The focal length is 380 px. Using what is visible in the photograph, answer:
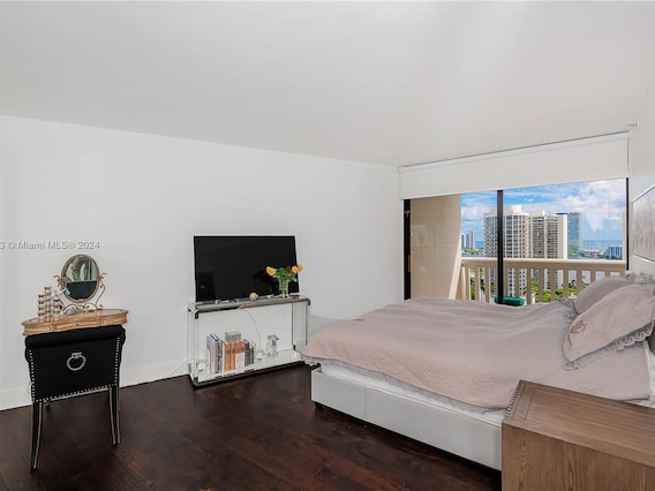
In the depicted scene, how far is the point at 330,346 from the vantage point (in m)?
3.02

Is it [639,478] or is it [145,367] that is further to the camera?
[145,367]

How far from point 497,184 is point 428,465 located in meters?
3.66

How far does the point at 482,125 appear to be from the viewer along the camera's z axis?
3671 mm

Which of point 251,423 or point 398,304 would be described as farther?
point 398,304

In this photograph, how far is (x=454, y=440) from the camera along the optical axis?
2365 millimetres

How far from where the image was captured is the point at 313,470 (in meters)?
2.30

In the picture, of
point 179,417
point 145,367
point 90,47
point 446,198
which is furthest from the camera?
point 446,198

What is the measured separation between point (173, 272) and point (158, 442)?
5.88ft

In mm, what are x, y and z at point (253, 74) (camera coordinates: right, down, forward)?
(-482, -1107, 2468)

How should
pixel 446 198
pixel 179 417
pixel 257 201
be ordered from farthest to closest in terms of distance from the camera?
pixel 446 198
pixel 257 201
pixel 179 417

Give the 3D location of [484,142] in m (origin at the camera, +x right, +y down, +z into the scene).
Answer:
(1.77, -1.16, 4.35)

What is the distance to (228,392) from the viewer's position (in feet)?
11.6

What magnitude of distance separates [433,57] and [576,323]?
1.77 meters

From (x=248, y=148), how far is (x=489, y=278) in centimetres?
358

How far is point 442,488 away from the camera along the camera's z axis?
2141 mm

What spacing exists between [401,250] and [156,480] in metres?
4.59

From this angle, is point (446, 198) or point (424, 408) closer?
point (424, 408)

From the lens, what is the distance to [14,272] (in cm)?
323

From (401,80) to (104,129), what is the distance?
2816mm

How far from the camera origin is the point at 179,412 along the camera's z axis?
10.2 feet

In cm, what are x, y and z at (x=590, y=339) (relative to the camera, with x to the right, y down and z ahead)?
(144, 51, 213)

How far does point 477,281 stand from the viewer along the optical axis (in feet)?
17.7
